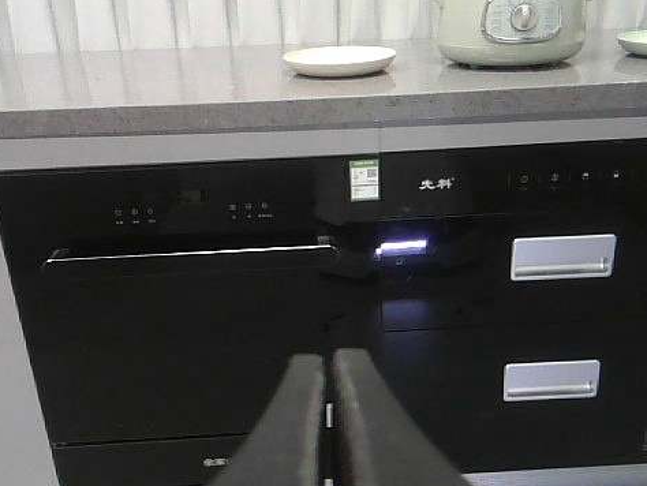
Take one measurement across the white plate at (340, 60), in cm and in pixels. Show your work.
Real span ≈ 17.2 cm
Edges: (287, 64), (392, 58)
Span in the image = sqrt((392 - 287)^2 + (64 - 58)^2) = 105 px
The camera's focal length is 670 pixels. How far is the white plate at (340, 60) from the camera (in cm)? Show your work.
Depth = focal length * real span / span in the image = 670 * 17.2 / 105 = 109.8 cm
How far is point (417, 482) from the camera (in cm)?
7.8
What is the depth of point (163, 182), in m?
1.017
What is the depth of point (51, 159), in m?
1.007
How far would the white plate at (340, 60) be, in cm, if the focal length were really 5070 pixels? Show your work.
Depth = focal length * real span / span in the image = 5070 * 17.2 / 105 = 830.5 cm
